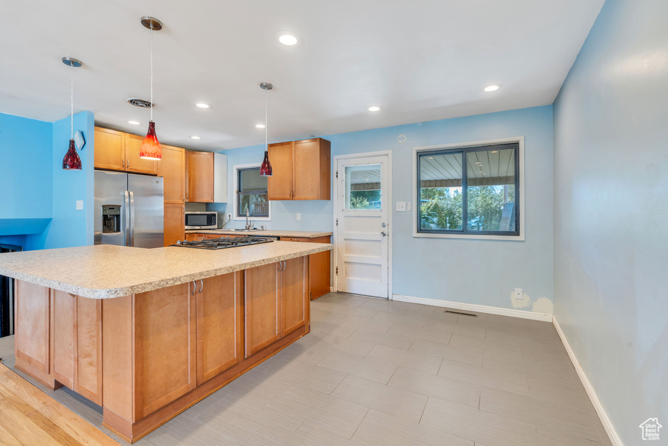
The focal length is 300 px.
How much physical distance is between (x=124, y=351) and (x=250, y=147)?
449 cm

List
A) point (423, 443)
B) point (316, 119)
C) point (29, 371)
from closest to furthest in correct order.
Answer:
point (423, 443) < point (29, 371) < point (316, 119)

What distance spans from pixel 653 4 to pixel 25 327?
13.1 feet

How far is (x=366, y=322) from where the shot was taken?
11.1 ft

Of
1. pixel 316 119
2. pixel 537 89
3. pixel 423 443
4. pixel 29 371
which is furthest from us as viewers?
pixel 316 119

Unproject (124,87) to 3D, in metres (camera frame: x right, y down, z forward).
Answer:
(-2.00, -1.29, 2.91)

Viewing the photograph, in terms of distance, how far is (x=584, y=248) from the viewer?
215 cm

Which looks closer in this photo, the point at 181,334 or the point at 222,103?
the point at 181,334

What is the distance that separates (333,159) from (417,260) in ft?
6.42

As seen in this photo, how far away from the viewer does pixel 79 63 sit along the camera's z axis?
243 cm

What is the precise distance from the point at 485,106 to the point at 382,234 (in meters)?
1.99

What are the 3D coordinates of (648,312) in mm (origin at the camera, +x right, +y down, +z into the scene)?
(1301, 370, 1263)

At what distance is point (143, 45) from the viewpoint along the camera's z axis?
86.0 inches

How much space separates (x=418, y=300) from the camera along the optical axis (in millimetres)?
4082

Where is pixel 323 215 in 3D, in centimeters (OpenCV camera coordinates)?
(-16, -11, 482)

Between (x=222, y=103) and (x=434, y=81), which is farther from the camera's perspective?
(x=222, y=103)

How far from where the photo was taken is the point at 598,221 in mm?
1861

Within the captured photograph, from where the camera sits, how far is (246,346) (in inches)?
90.0

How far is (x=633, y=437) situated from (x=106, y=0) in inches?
136

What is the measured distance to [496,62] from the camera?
2.43 metres

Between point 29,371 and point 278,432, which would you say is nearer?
point 278,432

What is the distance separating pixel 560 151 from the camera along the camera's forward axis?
2.90 m

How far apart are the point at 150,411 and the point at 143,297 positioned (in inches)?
24.8
